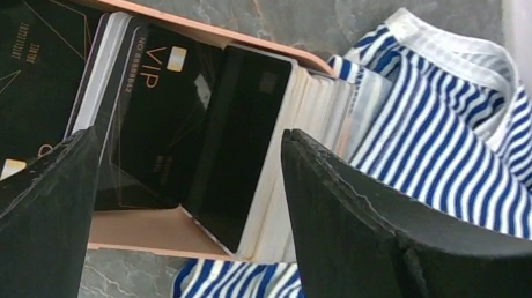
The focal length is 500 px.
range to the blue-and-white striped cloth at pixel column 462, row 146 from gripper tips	20.5 cm
